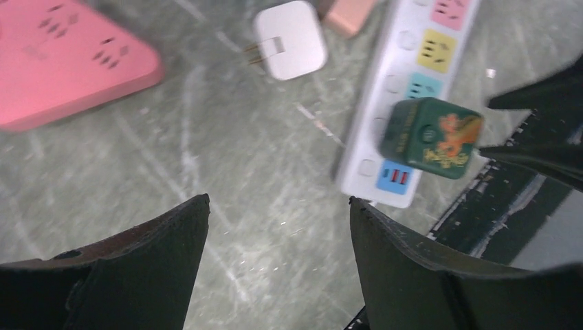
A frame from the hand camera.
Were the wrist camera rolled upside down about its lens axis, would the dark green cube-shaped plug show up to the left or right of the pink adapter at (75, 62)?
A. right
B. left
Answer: B. left
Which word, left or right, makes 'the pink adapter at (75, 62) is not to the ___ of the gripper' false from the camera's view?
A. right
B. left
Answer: B. left
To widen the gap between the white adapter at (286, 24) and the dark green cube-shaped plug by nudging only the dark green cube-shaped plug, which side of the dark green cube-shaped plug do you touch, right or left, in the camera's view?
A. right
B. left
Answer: B. left
